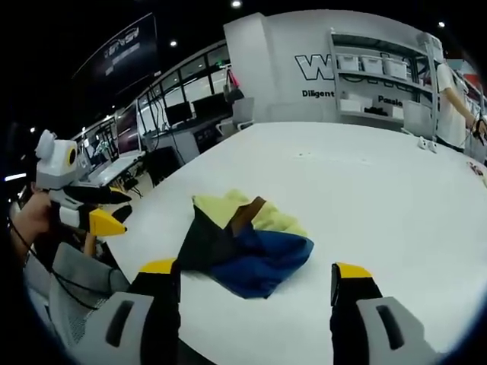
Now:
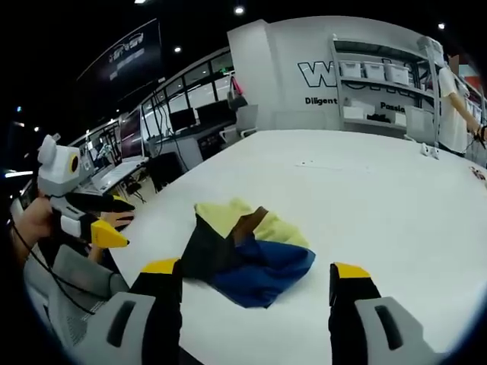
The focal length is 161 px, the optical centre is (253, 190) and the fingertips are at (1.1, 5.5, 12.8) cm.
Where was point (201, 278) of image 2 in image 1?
[199, 270]
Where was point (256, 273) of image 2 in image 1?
[254, 263]
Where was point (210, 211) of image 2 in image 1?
[208, 202]
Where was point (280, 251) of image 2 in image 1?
[279, 241]
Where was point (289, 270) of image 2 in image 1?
[288, 259]
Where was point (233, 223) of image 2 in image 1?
[231, 214]
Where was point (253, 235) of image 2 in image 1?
[251, 225]
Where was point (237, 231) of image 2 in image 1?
[235, 221]
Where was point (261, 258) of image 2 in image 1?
[260, 248]
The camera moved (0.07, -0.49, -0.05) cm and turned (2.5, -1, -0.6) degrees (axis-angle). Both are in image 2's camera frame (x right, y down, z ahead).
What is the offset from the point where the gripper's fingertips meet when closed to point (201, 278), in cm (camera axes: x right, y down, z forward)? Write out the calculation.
In image 1: (199, 270)
Lens distortion: too large to triangulate
Estimated depth ≈ 22.0 cm
Right of the camera ≈ -8.4 cm
Down from the camera ≈ 14.3 cm
From the fingertips = (right, down, depth) - fingertips = (-8.4, 14.3, 22.0) - (1.1, 5.5, 12.8) = (-9.5, 8.8, 9.2) cm
Would closing now pinch that exact spot? no
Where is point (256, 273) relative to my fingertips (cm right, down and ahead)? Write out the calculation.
In image 1: (254, 263)
Lens distortion: small
Without the rotation = (254, 263) rotated by (-2.5, 1, 0.6) degrees = (256, 272)
Shift in y = 272 - 273 = -1 px, too small to triangulate
Estimated depth ≈ 19.3 cm
Right of the camera ≈ 0.4 cm
Down from the camera ≈ 11.1 cm
From the fingertips = (right, down, depth) - fingertips = (0.4, 11.1, 19.3) - (1.1, 5.5, 12.8) = (-0.7, 5.6, 6.5) cm
Would closing now pinch that exact spot? no
